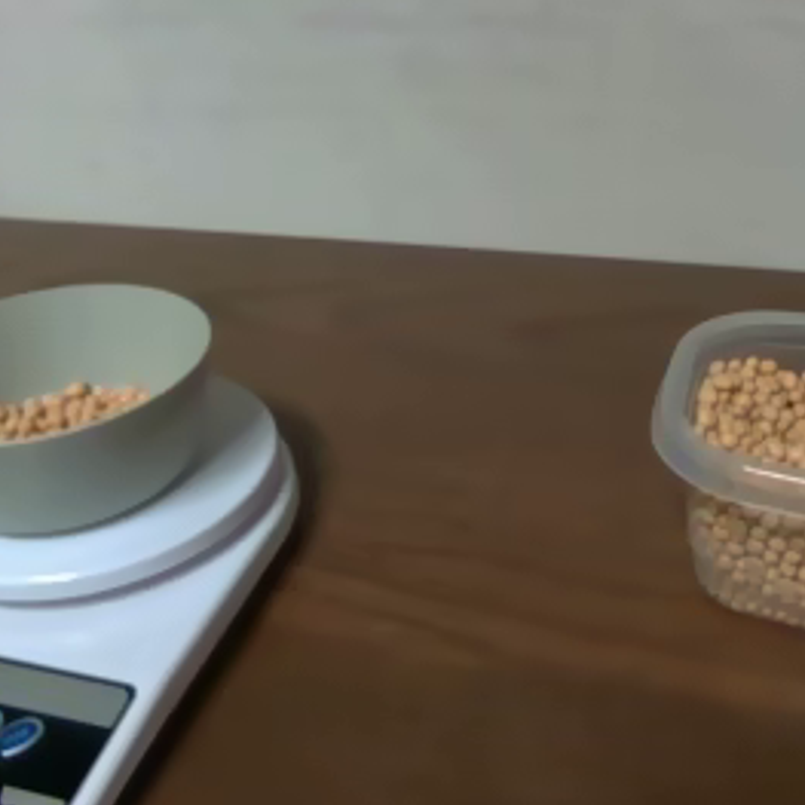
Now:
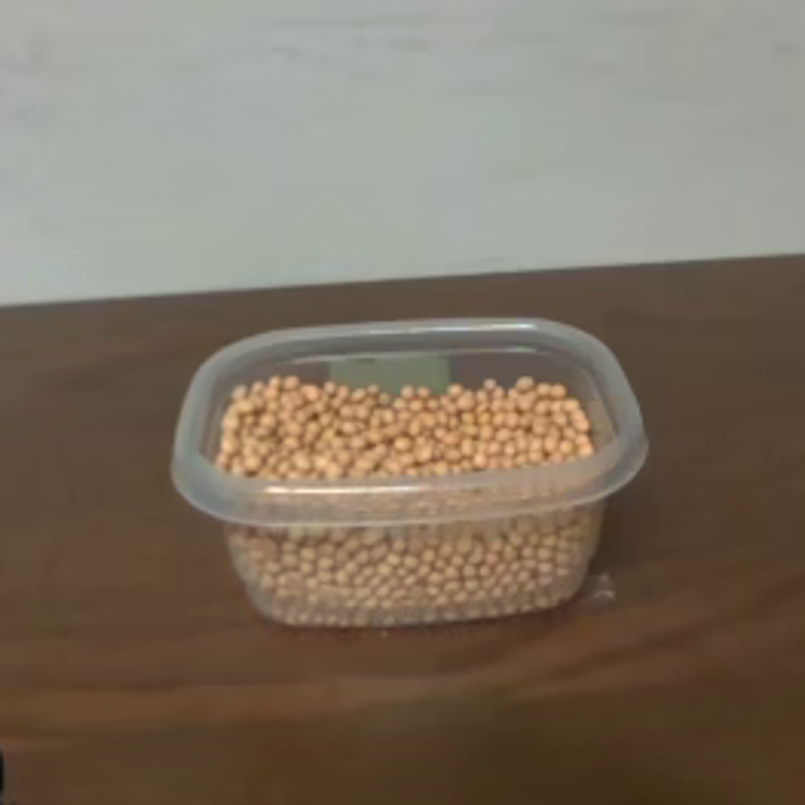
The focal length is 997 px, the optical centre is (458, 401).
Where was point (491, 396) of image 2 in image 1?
out of view
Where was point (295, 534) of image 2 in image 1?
[769, 520]
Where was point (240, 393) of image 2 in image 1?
[717, 367]
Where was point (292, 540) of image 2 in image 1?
[764, 526]
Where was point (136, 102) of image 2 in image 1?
[628, 66]
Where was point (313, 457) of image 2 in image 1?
[786, 446]
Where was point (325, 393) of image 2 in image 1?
[803, 383]
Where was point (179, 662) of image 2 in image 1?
[618, 620]
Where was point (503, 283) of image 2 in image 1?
out of view
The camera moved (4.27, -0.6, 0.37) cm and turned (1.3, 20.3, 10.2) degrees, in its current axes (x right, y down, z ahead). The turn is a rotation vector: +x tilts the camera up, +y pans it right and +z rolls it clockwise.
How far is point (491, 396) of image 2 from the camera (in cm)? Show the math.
Same point in image 1: out of view, so can't triangulate
Depth by eye ~ 40.0 cm
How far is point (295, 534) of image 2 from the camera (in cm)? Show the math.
Same point in image 1: (769, 520)
Lens distortion: small
Without the rotation = (769, 520) rotated by (-1.3, -20.3, -10.2) degrees = (425, 513)
Disparity in x = 425 - 295 = 130 px
Pixels from centre = 425 - 458 = -33 px
Depth = (focal length * move right - pixels from centre * move ahead) / disparity = (997 * 4.27 - (-33) * 0.37) / 130 = (4257.19 - (-12.21)) / 130 = 4269.4 / 130 = 32.8 cm
